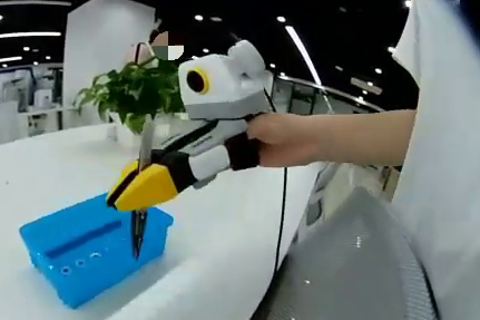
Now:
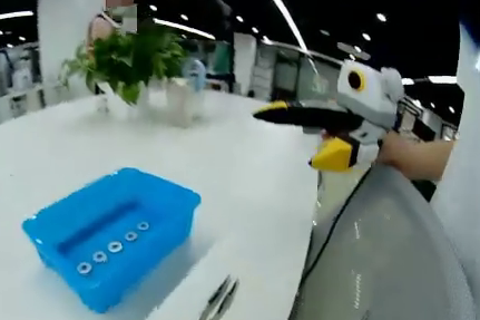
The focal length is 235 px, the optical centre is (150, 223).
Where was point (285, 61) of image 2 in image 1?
[300, 97]
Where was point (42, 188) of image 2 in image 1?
[44, 203]
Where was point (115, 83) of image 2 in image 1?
[124, 113]
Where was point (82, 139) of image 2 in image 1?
[88, 163]
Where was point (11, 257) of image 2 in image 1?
[8, 255]
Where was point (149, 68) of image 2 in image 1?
[157, 102]
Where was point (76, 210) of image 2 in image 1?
[67, 222]
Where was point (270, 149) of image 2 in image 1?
[263, 183]
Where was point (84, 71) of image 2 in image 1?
[97, 100]
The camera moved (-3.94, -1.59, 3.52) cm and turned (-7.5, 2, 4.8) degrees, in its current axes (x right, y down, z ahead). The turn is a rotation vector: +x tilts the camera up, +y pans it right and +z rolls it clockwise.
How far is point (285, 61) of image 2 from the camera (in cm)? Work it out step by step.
Same point in image 1: (300, 97)
Lens distortion: too large to triangulate
Depth by eye ~ 377.4 cm
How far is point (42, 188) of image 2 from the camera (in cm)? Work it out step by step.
Same point in image 1: (44, 203)
Lens distortion: too large to triangulate
Depth by eye ~ 37.6 cm
